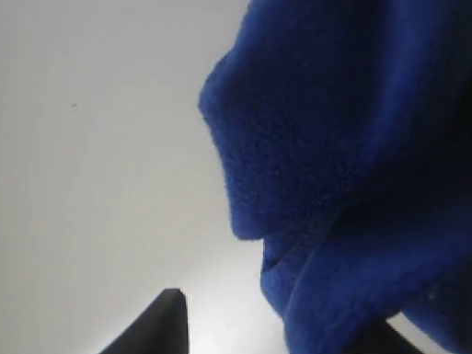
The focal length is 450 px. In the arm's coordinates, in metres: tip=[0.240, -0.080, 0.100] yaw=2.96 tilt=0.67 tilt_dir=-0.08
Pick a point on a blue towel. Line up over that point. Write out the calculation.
Blue towel: pixel (376, 124)
Spot straight below the gripper: (383, 217)
Error right in the picture ≈ 0.016 m
Error up in the picture ≈ 0.051 m
Picture right, in the arm's axes = (cos(yaw), sin(yaw)) = (cos(2.96), sin(2.96)) = (-0.984, 0.181)
Picture up, in the arm's axes = (-sin(yaw), cos(yaw)) = (-0.181, -0.984)
Move = error right × picture right + error up × picture up = 0.016 × (-0.984, 0.181) + 0.051 × (-0.181, -0.984) = (-0.025, -0.047) m
New position = tip + move = (0.240, -0.080) + (-0.025, -0.047) = (0.215, -0.127) m
Distance to move = √((-0.025)² + (-0.047)²) = 0.053 m
Lined up before moving (within 0.02 m)? 0.053 ≥ 0.02, so no
